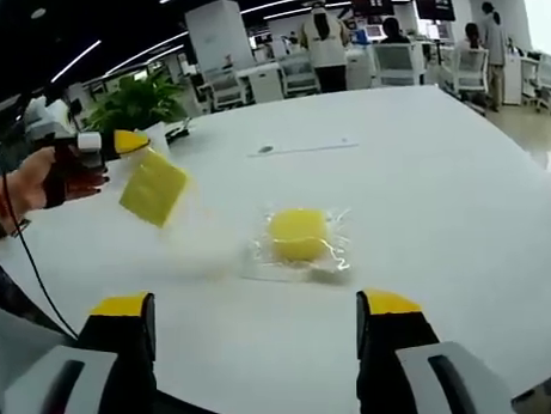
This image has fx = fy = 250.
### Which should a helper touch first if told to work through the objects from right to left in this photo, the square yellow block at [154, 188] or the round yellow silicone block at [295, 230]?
the round yellow silicone block

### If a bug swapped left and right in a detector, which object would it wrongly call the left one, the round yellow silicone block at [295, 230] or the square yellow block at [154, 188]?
the round yellow silicone block

